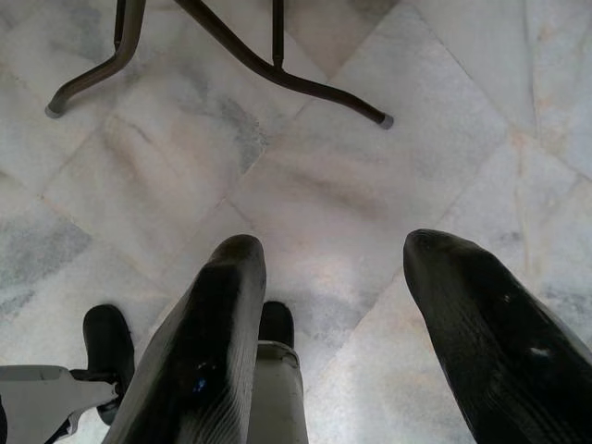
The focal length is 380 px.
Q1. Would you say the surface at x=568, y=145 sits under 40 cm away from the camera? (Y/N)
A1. N

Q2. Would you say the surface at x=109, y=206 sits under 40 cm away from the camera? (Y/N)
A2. N

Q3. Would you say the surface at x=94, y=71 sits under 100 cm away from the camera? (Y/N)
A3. Y

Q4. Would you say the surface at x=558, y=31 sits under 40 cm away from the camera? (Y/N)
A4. N

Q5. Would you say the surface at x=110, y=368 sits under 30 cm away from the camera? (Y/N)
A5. N

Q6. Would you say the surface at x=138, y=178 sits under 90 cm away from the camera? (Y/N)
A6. Y

